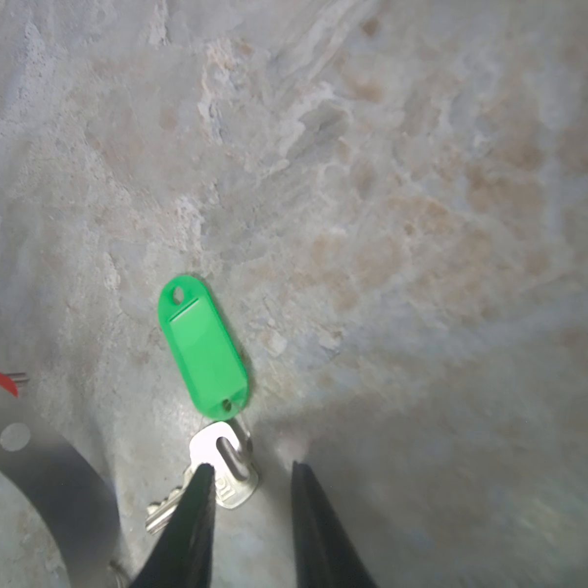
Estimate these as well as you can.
Input: Should the gripper go up or down in the frame to approach the bright green tag?
Output: up
Input: In the frame, are the jaws right or left of the bright green tag?
Output: right
Input: can you tell me if the silver key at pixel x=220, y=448 is down or up from the bright green tag in the picture?
Output: down
Input: Would a 1 in forward shift leave the gripper's fingertips short of the silver key?
Output: No.
